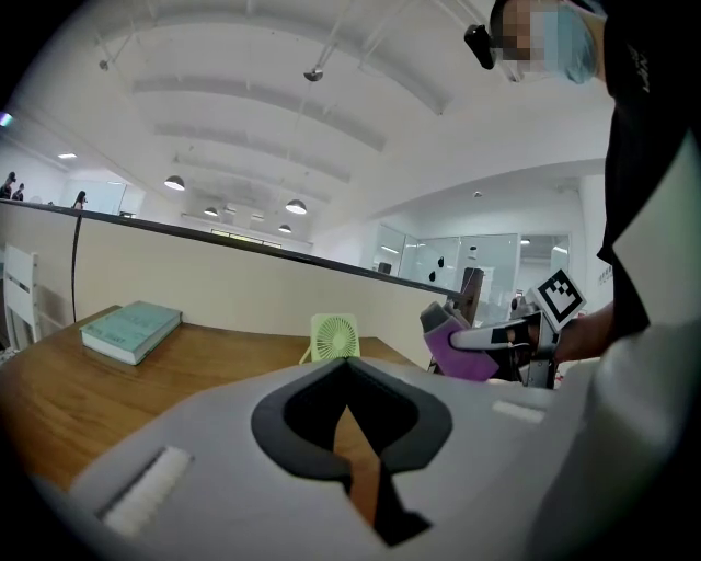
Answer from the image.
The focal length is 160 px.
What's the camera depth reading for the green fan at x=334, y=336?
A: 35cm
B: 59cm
A
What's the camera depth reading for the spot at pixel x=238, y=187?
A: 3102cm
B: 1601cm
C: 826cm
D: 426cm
D
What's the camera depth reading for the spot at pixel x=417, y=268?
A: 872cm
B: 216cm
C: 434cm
C
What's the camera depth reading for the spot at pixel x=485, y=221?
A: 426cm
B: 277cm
B
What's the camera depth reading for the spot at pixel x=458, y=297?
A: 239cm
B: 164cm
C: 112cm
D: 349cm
C
